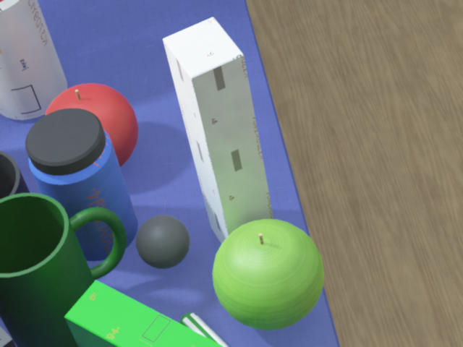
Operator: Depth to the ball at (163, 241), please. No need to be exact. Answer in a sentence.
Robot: The camera is 80 centimetres from the ball at (163, 241).
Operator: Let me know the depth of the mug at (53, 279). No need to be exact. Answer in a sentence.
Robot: Its depth is about 73 centimetres.
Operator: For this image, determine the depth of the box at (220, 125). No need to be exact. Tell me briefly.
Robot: Estimated at 71 centimetres.
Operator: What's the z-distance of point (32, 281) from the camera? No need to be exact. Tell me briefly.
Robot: Roughly 72 centimetres from the viewpoint.
